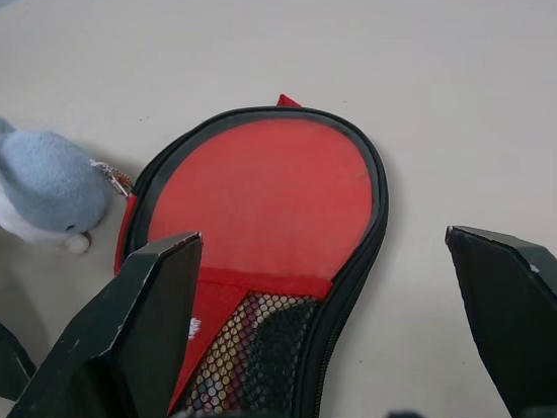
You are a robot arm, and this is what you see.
Prompt: I'm trying to figure out if the table tennis paddle at (261, 197) or the spot at pixel (112, 286) is closer to the camera. Which?
Response: the spot at pixel (112, 286)

Prompt: the depth at the spot at pixel (165, 392)? No need to be exact.
Response: about 0.07 metres

Prompt: The spot at pixel (79, 235) vs the spot at pixel (300, 357), which is nearer the lens?
Response: the spot at pixel (300, 357)

Prompt: camera to the spot at pixel (88, 262) distance pls
No need to be exact.
Response: about 0.26 metres

